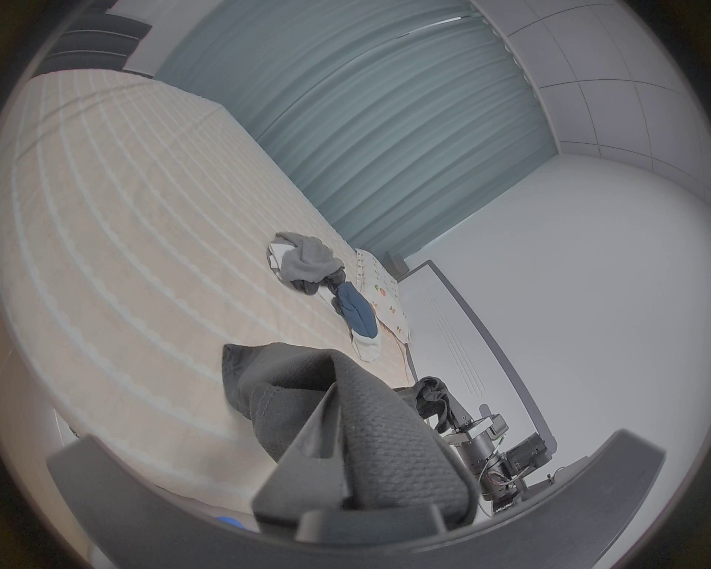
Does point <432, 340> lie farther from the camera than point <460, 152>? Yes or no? No.
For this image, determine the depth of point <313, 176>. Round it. 1.4 meters.
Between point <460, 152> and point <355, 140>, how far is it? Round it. 0.9 meters.
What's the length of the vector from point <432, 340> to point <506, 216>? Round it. 1.2 meters.
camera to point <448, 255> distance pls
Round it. 1.5 meters.
